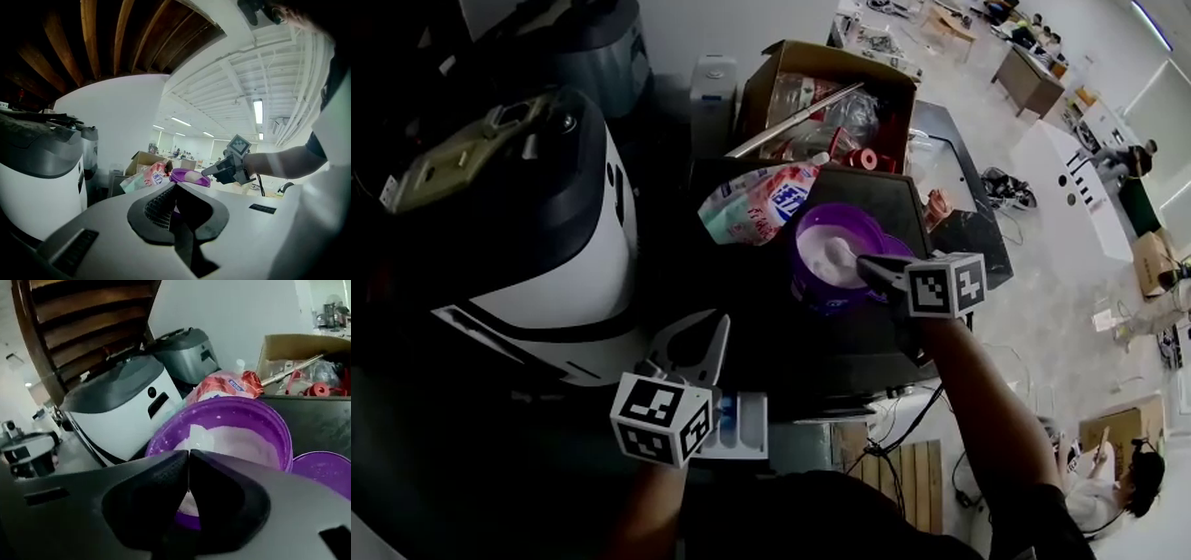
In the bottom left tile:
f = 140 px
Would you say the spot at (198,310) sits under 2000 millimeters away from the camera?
Yes
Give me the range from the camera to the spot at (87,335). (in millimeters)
~1119 millimeters
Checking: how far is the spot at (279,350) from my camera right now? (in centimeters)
~61.1 centimeters
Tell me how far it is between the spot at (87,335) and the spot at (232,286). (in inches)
~59.0 inches
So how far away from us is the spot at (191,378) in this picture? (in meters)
~1.030 meters
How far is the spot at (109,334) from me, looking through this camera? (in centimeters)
~134.6 centimeters
